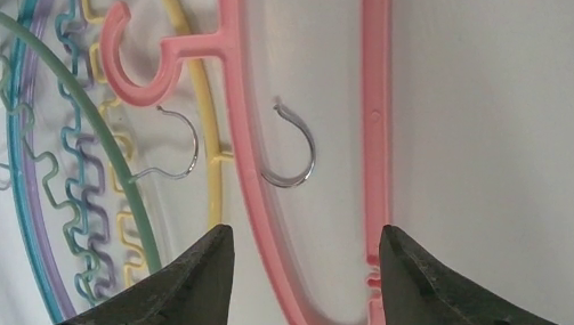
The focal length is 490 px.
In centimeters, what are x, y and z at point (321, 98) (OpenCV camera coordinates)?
(2.1, -3.9, 30.2)

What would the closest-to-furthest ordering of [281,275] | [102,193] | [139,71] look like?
[281,275] < [139,71] < [102,193]

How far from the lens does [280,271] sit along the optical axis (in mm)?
338

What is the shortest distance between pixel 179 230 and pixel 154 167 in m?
0.055

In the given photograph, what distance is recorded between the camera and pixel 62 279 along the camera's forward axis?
524 mm

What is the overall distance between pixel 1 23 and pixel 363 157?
0.346 meters

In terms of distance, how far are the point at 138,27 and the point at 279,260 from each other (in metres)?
0.203

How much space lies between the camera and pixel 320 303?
336 mm

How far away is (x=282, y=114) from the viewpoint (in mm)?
317

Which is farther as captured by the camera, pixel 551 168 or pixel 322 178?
pixel 322 178

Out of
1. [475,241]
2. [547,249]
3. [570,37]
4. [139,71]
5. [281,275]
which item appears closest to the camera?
[570,37]

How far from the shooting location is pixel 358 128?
0.292 metres

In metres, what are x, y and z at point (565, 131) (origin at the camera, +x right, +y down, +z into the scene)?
(0.134, -0.015, 0.230)

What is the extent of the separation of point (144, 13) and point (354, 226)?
0.220 m

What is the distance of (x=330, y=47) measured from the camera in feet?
0.956

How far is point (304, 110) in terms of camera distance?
0.310 m

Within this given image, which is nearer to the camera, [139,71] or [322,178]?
[322,178]

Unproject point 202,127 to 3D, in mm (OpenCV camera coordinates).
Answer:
(-61, -25, 362)

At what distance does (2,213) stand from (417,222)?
486 millimetres

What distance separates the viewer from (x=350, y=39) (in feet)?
0.929

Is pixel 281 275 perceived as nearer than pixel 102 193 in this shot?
Yes

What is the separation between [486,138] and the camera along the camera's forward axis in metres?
0.251

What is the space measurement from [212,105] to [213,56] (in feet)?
0.125
